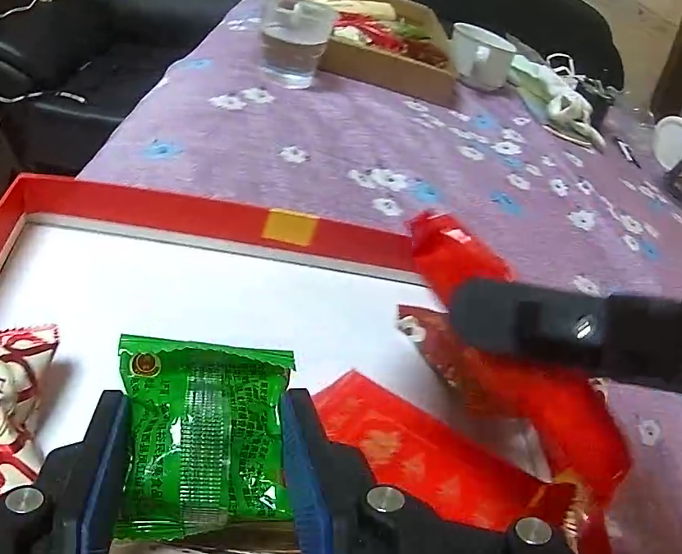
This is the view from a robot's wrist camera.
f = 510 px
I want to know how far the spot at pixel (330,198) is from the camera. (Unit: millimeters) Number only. 322
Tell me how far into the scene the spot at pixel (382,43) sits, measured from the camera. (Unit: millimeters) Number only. 573
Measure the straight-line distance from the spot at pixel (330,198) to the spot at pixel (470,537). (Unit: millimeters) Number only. 263
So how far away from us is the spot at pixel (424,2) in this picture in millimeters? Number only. 1372
